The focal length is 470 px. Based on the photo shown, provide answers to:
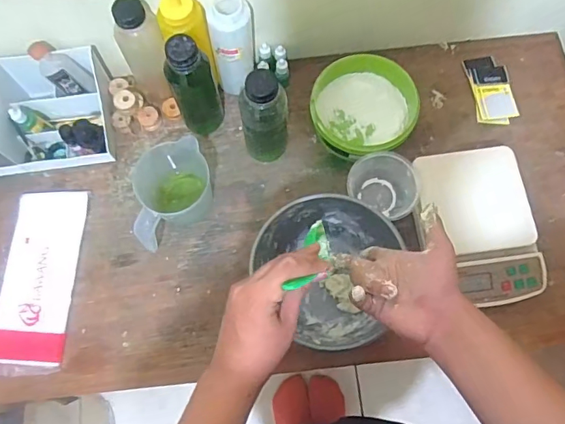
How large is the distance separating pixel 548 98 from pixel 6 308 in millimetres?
883

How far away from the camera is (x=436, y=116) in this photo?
76.3 cm

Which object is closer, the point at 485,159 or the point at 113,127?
the point at 485,159

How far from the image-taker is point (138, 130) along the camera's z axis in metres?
0.76

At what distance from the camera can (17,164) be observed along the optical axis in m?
0.73

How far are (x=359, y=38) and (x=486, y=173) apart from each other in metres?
0.32

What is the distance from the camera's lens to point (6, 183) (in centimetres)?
72.9

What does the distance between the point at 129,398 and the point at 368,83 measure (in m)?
1.09

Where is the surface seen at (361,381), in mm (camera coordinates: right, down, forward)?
(220, 471, 1317)

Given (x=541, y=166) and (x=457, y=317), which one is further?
(x=541, y=166)

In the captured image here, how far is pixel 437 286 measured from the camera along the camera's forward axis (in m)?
0.46

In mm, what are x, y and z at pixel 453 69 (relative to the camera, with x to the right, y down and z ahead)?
(281, -234, 788)

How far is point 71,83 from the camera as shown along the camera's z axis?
2.337ft

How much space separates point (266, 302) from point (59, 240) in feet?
1.40

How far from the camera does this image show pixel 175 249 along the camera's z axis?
706 mm

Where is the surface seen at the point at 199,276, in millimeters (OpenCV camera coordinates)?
(-122, 96, 699)

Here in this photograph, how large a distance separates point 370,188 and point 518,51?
34.7cm

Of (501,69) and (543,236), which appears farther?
(501,69)

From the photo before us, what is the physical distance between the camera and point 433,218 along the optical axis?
515mm

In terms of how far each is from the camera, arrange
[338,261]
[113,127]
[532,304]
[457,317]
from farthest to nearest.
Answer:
[113,127], [532,304], [338,261], [457,317]

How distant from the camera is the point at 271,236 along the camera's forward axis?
2.126ft

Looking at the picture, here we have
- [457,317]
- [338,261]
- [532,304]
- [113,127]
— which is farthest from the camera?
[113,127]

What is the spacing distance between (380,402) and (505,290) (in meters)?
0.74
